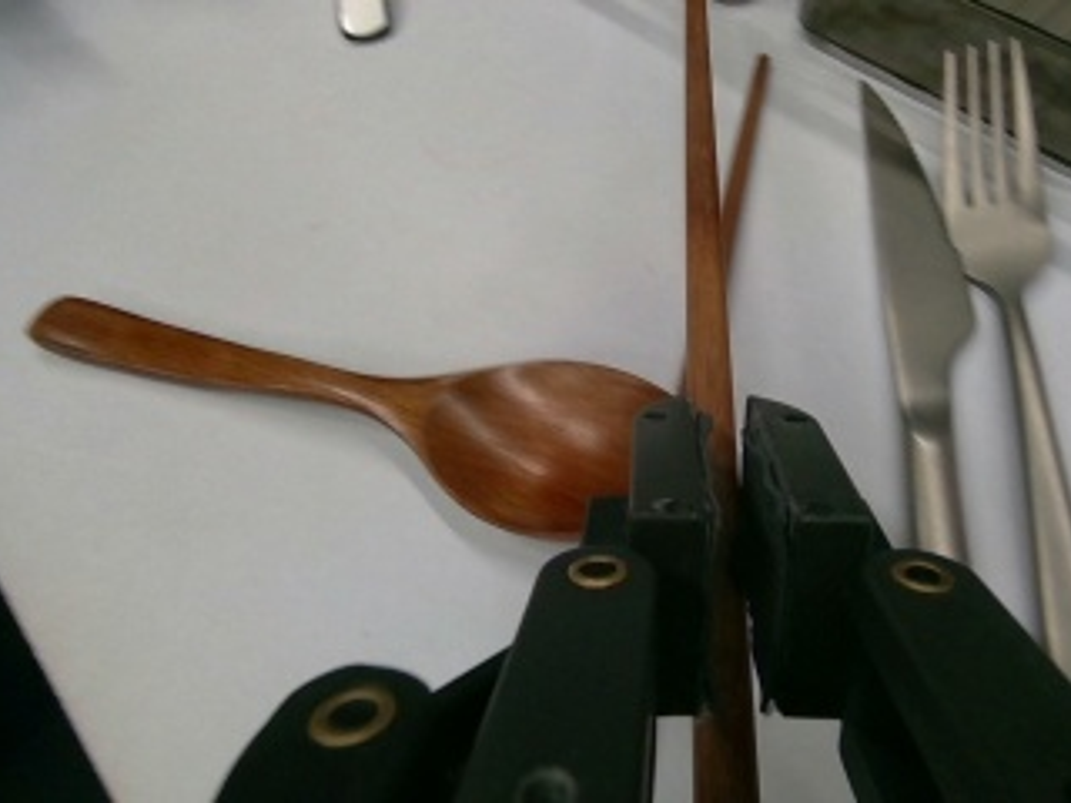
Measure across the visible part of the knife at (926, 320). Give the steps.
Physical size ~ 2.0 cm
Edges: (890, 325), (973, 315)
Size in the image = sqrt((973 - 890)**2 + (325 - 315)**2) = 84 px
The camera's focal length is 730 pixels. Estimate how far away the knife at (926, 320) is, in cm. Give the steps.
Distance from the camera = focal length * physical size / size in the image = 730 * 2.0 / 84 = 17.4 cm
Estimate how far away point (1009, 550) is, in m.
0.149
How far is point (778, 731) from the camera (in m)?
0.127
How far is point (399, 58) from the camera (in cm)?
24.6
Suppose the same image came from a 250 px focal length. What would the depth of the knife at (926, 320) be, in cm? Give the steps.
Distance from the camera = focal length * physical size / size in the image = 250 * 2.0 / 84 = 6.0 cm
